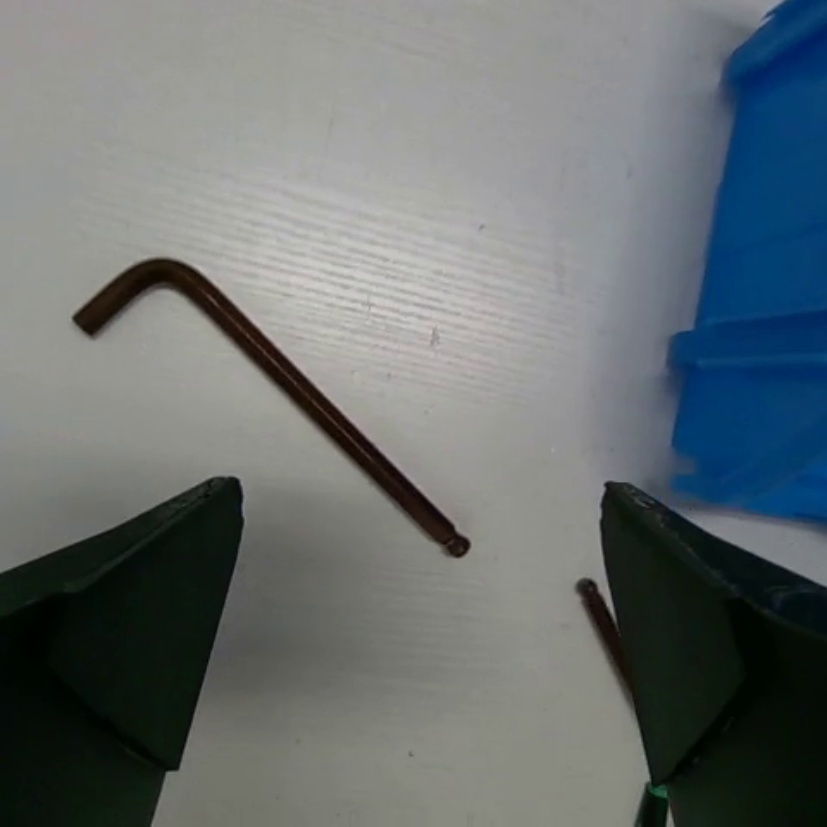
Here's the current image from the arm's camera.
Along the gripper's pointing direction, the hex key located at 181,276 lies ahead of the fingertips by 5 in.
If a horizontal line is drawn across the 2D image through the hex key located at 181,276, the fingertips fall below it.
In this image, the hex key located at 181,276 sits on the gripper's left.
